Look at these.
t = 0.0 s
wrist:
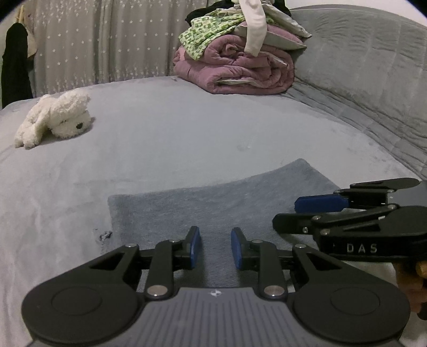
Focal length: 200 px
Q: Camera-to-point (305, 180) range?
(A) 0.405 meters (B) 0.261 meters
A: B
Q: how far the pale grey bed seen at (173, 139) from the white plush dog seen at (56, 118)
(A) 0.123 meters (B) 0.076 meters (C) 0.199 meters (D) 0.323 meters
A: D
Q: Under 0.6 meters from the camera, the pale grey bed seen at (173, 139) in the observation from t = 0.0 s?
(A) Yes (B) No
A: A
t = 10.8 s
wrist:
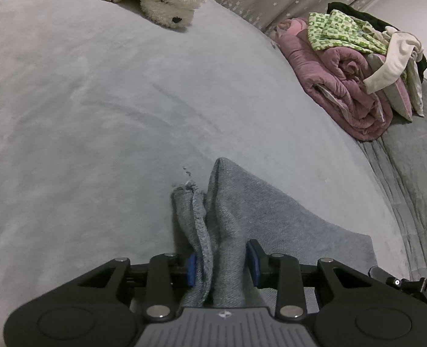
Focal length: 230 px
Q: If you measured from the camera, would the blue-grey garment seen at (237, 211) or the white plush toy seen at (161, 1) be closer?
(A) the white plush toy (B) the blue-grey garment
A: B
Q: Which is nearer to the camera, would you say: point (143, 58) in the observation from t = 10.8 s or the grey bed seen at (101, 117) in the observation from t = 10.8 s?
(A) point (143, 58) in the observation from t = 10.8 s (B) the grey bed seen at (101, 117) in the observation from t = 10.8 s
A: B
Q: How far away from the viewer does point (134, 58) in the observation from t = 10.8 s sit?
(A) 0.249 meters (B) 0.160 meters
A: A
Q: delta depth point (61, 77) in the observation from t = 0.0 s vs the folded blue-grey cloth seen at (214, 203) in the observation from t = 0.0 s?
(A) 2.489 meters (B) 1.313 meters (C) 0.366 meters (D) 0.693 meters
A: B
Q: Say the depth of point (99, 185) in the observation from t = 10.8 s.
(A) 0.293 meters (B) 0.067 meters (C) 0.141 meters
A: C
